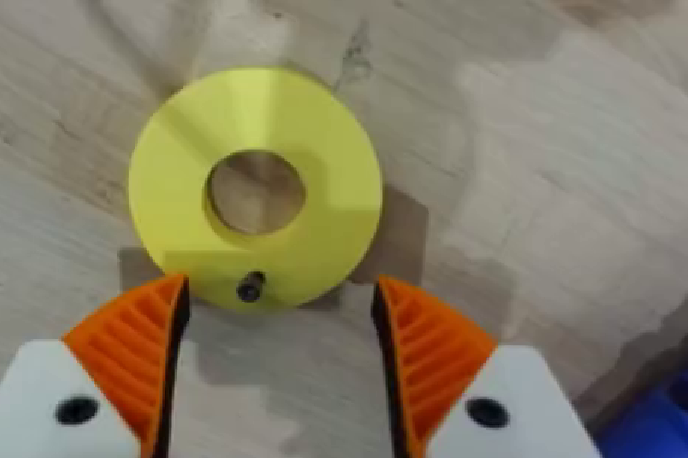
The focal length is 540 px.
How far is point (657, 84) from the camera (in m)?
0.188
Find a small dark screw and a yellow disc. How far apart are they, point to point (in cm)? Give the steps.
Small dark screw: at (251, 283), depth ≈ 19.5 cm
Yellow disc: at (248, 109), depth ≈ 17.9 cm
Offset across the image ≈ 5.8 cm
Depth offset = 19.5 − 17.9 = 1.6 cm
Straight-line distance = √(offset across the image² + depth offset²) = √(5.8² + 1.6²) = 6.0 cm
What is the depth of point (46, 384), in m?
0.148
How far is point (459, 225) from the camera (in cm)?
21.1
